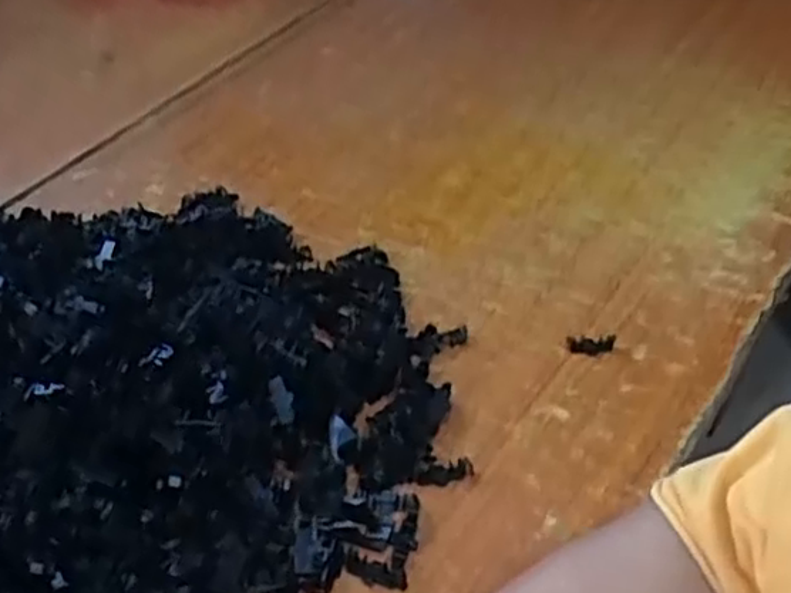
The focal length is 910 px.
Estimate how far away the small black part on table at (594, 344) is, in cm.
56.6
